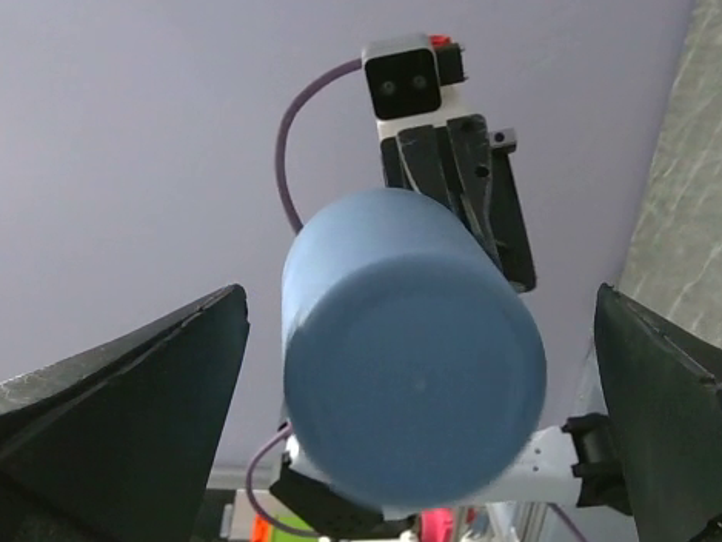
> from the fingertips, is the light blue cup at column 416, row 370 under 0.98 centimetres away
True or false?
false
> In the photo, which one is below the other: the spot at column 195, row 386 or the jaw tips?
the spot at column 195, row 386
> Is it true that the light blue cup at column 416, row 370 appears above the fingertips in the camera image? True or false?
false
